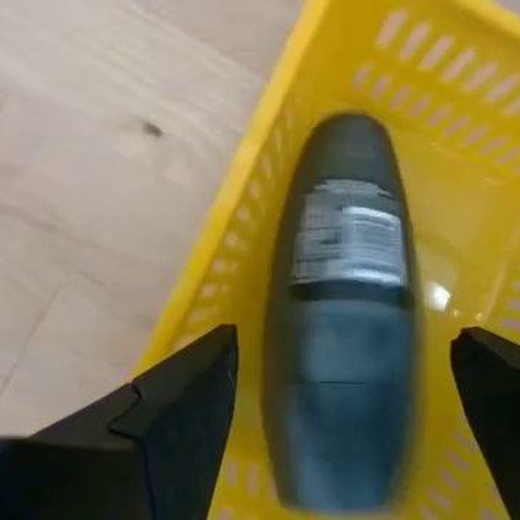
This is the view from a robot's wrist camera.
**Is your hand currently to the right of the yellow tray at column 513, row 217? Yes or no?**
No

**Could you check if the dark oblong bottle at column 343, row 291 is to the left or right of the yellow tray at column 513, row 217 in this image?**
left

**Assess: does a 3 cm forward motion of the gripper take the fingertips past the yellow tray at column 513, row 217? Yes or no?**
No

